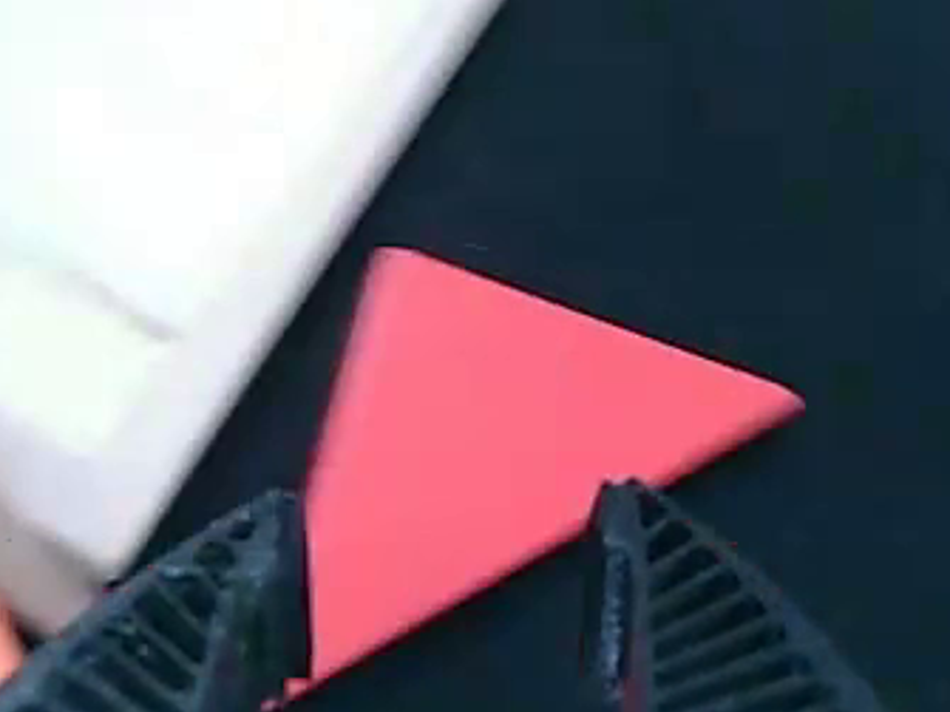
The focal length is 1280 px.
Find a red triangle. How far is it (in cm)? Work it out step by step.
Location: (506, 421)
Edge pixels: (380, 250), (549, 551)
Size in pixels = sqrt((549 - 380)**2 + (551 - 250)**2) = 345 px
True size ~ 4.9 cm
Distance from the camera = focal length * true size / size in pixels = 1280 * 4.9 / 345 = 18.2 cm
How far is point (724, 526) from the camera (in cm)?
19.0
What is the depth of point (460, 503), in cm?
17.4
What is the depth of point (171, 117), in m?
0.190
